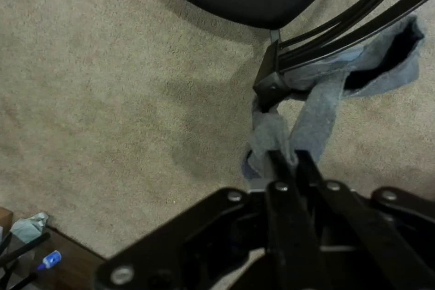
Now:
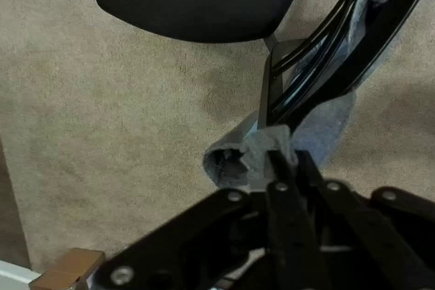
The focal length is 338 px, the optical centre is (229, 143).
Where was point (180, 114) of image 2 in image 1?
[153, 92]
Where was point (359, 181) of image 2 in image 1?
hidden
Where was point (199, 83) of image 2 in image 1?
[183, 68]
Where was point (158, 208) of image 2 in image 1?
[92, 182]
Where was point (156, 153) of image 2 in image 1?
[113, 124]
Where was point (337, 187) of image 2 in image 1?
on the gripper
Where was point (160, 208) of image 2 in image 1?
[94, 184]
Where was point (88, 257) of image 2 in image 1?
out of view
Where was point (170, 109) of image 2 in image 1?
[145, 84]
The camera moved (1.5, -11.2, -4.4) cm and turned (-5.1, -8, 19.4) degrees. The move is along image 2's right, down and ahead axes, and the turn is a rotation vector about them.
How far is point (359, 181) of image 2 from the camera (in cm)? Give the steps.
Match in image 1: hidden, so can't triangulate
Estimated depth ≈ 123.1 cm
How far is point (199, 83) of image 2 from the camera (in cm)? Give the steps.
Match in image 1: (183, 68)
Lens distortion: small
Corrected for the turn = (183, 68) rotated by (5.1, 8, -19.4) degrees = (202, 50)
Disparity in y = 50 − 83 = -33 px
Pixels from centre = 50 − 143 = -93 px
Depth = (focal length × move down − pixels from centre × move ahead) ÷ disparity = (338 × (-11.2) − (-93) × (-4.4)) ÷ (-33) = (-3785.6 − 409.2) ÷ (-33) = -4194.8 ÷ (-33) = 127.1 cm
